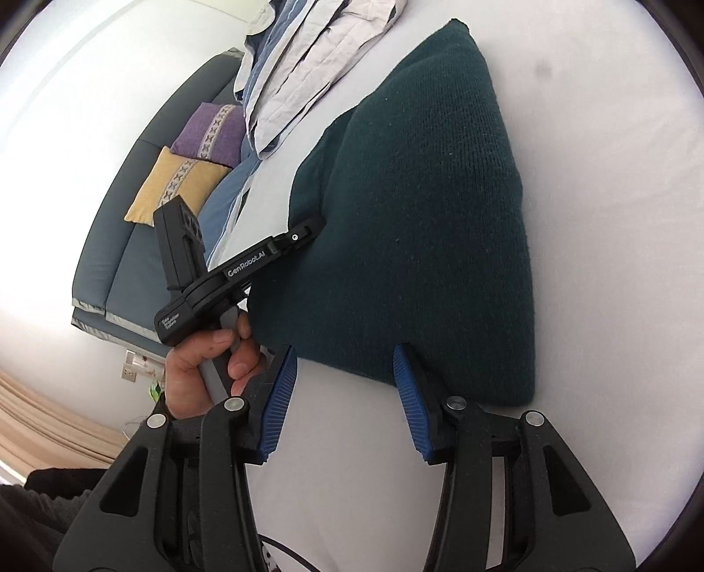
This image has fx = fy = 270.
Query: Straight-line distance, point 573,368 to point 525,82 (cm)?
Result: Around 19.2 cm.
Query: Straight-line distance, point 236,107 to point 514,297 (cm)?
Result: Around 158.3 cm.
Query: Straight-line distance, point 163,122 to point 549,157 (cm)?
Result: Around 183.4 cm.
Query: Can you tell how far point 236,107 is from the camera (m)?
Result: Around 1.156 m.
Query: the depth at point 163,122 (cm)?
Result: Around 114.2 cm.
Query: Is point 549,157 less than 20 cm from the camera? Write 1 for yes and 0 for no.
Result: 1
